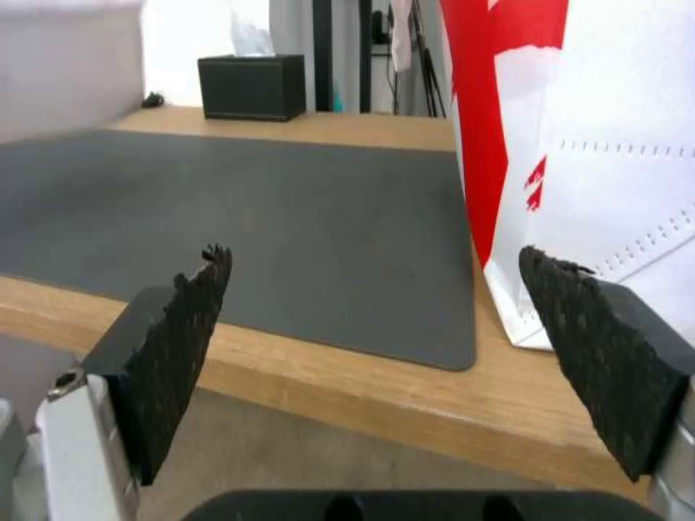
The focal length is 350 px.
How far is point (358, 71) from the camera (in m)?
1.432
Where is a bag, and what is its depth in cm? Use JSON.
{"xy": [573, 103], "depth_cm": 19.7}
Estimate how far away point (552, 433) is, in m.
0.203
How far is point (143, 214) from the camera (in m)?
0.408
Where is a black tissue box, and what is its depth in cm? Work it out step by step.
Pixel: (242, 87)
Endpoints: (201, 88), (304, 87)
Size in pixels = sqrt((304 - 201)**2 + (88 - 87)**2) = 103 px
Real size ~ 22.7 cm
Depth = focal length * real size / size in pixels = 350 * 22.7 / 103 = 77.1 cm
